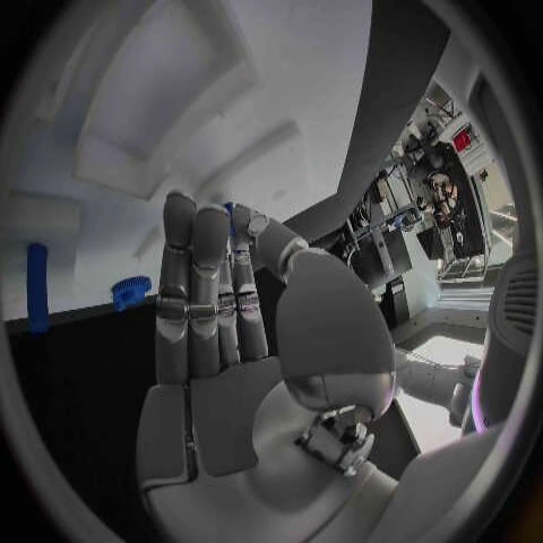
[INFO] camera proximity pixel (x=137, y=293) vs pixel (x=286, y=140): pixel (x=286, y=140)
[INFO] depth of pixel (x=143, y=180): 6cm
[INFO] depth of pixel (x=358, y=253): 114cm
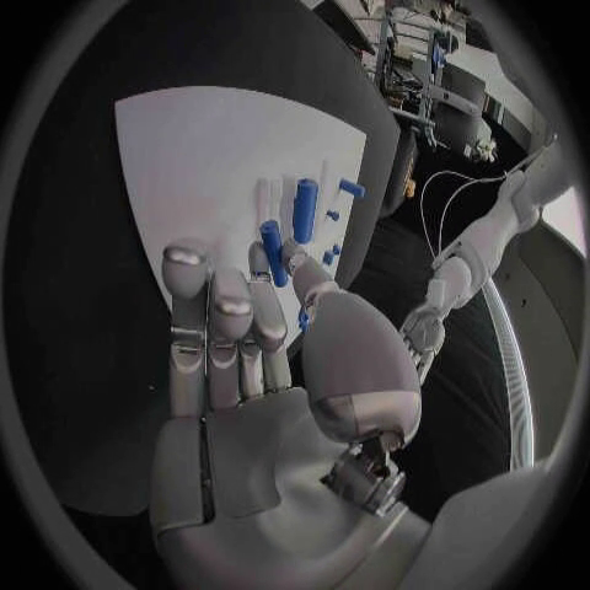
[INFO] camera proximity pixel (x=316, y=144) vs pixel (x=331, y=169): pixel (x=316, y=144)
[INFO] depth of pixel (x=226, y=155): 11cm
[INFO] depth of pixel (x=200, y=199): 11cm
